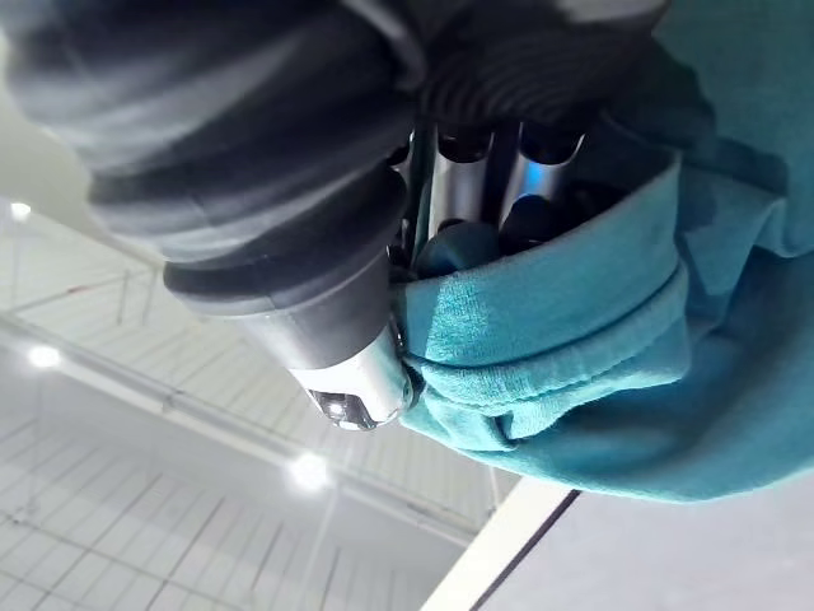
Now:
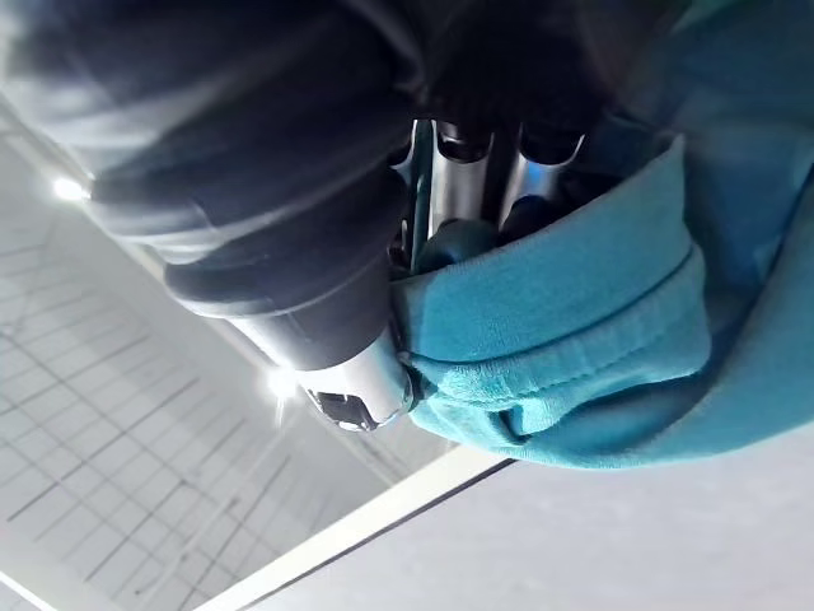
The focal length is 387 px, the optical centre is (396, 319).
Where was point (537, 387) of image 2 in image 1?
moved
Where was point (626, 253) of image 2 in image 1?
moved
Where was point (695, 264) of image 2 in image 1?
moved
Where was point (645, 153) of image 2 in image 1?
on the gripper
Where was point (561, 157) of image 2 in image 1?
on the gripper
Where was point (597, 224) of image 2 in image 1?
moved
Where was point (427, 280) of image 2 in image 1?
moved
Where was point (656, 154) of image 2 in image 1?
on the gripper
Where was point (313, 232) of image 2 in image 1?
on the gripper
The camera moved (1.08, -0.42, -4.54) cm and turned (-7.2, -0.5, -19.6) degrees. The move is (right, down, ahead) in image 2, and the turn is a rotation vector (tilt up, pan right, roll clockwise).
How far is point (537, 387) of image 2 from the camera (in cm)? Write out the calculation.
Same point in image 1: it moved, so can't triangulate
Estimated depth ~ 7.5 cm
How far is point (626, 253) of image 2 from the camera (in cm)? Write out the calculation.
Same point in image 1: it moved, so can't triangulate
Estimated depth ~ 7.0 cm
